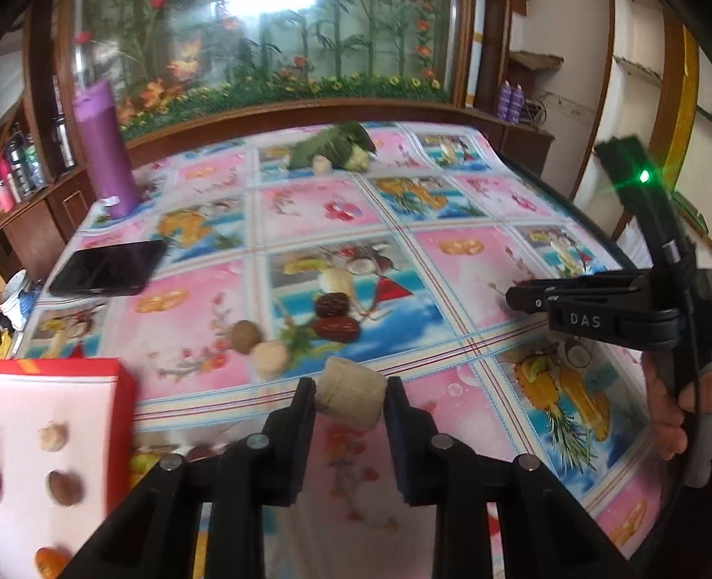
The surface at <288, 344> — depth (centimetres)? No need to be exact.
approximately 19 centimetres
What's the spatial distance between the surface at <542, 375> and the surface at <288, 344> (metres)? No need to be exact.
approximately 0.19 metres
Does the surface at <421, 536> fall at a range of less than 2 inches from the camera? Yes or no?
no
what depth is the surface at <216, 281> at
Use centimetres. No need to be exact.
approximately 24 centimetres
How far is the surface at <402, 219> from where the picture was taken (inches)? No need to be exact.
approximately 12 inches
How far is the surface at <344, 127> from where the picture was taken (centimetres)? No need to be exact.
approximately 39 centimetres
